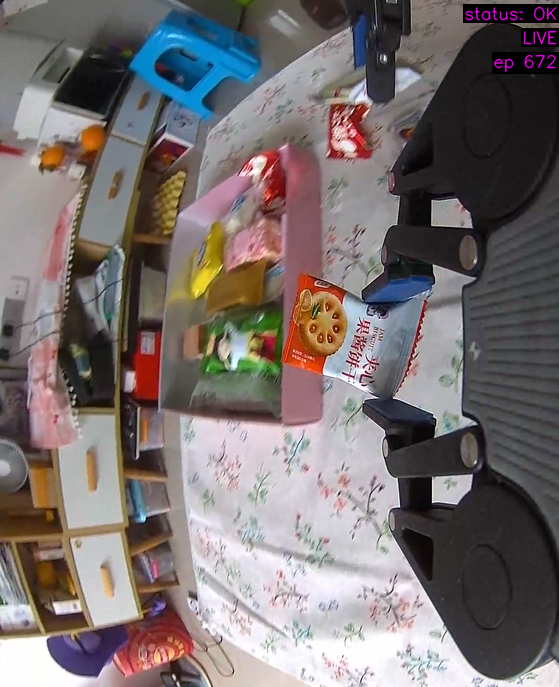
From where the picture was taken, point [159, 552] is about 987 millimeters away.
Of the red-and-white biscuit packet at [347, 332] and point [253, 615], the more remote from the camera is point [253, 615].
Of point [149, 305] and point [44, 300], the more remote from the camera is point [149, 305].
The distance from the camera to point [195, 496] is 366 millimeters.
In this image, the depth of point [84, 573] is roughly 733 millimeters.
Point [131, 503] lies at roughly 968 millimeters from the camera.
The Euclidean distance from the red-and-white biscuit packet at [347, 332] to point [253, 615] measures 341 millimeters.
